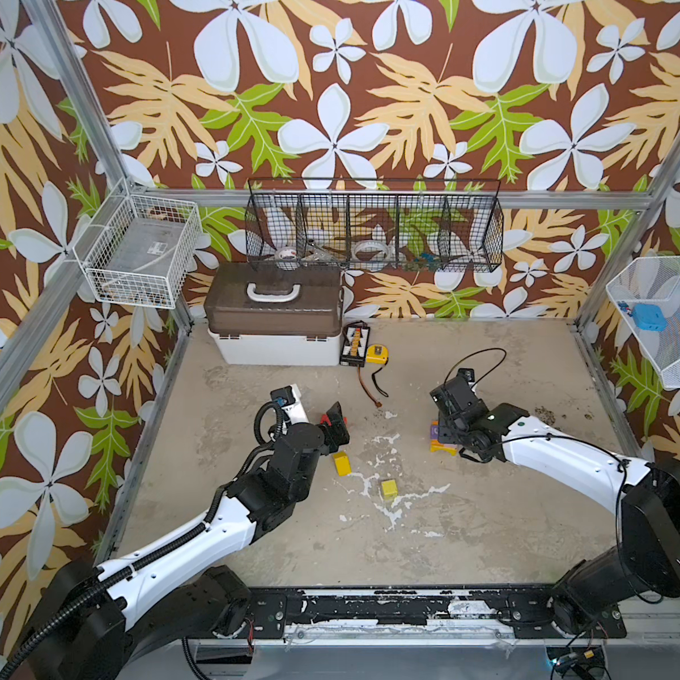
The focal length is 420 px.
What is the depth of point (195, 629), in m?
0.60
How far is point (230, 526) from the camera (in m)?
0.54
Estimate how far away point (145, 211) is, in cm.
96.0
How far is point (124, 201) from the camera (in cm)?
89.9
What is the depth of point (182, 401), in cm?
106.7
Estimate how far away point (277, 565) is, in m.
0.81
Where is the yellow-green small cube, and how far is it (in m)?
(390, 492), 0.887 m
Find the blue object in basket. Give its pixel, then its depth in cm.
(650, 317), 87.1 cm
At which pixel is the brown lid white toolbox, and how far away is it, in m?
(260, 315), 0.986 m
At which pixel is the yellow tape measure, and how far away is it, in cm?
(377, 353), 112.8 cm
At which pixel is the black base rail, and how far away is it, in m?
(368, 613), 0.763 m
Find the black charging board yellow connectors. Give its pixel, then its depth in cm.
(356, 335), 117.1 cm
